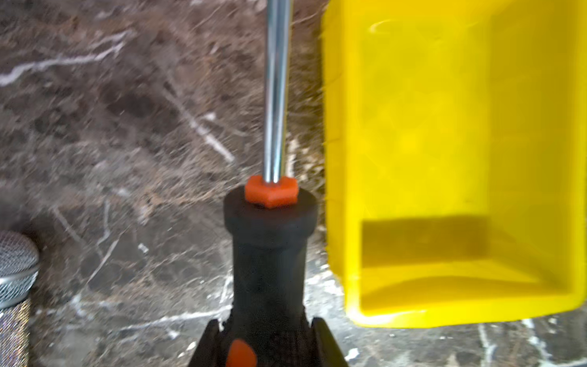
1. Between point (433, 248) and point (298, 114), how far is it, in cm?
Approximately 17.0cm.
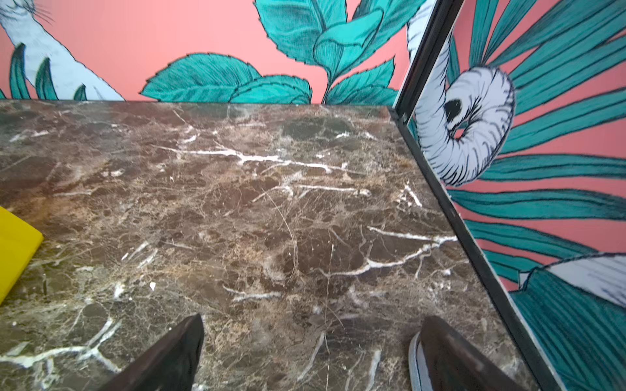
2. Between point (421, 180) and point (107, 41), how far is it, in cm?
Approximately 54.6cm.
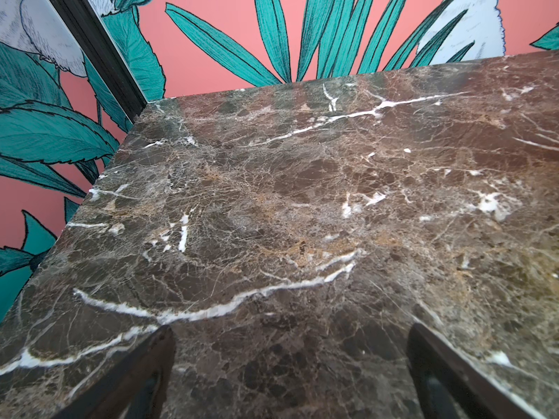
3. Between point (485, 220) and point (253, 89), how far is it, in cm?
Approximately 33.5cm.
